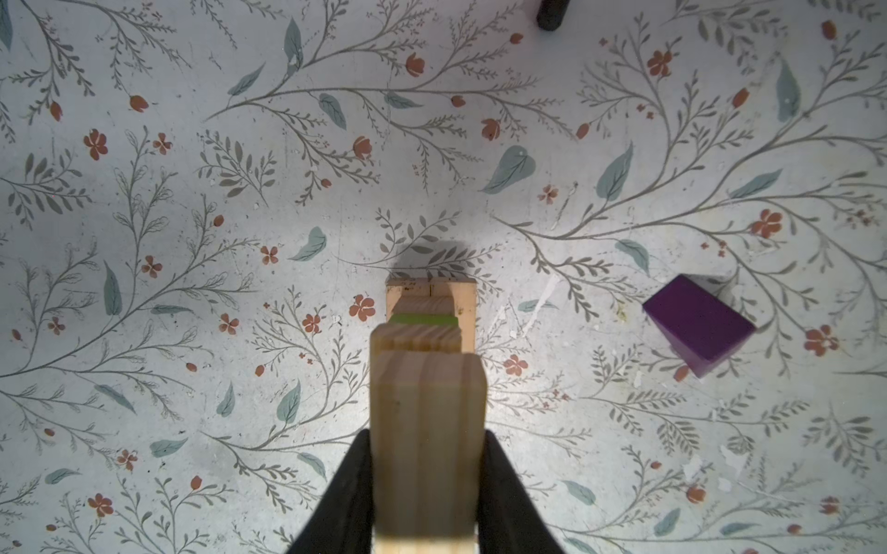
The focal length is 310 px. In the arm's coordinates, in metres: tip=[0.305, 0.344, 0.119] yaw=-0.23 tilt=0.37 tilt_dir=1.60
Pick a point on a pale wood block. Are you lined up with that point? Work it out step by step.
Pale wood block: pixel (428, 421)
Going straight down, the gripper lands at: (424, 447)
Error right in the image: about 0.003 m
Error up in the image: about 0.019 m
Image right, in the arm's axes = (cos(yaw), sin(yaw)) = (cos(-0.23), sin(-0.23)) = (0.974, -0.228)
Image up, in the arm's axes = (-sin(yaw), cos(yaw)) = (0.228, 0.974)
Move = error right * image right + error up * image up = 0.003 * (0.974, -0.228) + 0.019 * (0.228, 0.974) = (0.007, 0.018) m
Target = tip + move = (0.305, 0.344) + (0.007, 0.018) = (0.312, 0.362) m
Length of the move = sqrt(0.007^2 + 0.018^2) = 0.019 m
Lined up (within 0.02 m)? 0.019 < 0.02, so yes
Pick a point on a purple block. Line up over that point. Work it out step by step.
Purple block: pixel (695, 326)
Going straight down, the gripper lands at: (424, 447)
Error right in the image: about 0.142 m
Error up in the image: about 0.013 m
Image right, in the arm's axes = (cos(yaw), sin(yaw)) = (cos(-0.23), sin(-0.23)) = (0.974, -0.228)
Image up, in the arm's axes = (-sin(yaw), cos(yaw)) = (0.228, 0.974)
Move = error right * image right + error up * image up = 0.142 * (0.974, -0.228) + 0.013 * (0.228, 0.974) = (0.141, -0.020) m
Target = tip + move = (0.305, 0.344) + (0.141, -0.020) = (0.446, 0.324) m
Length of the move = sqrt(0.141^2 + (-0.020)^2) = 0.142 m
Lined up already (within 0.02 m)? 0.142 >= 0.02, so no
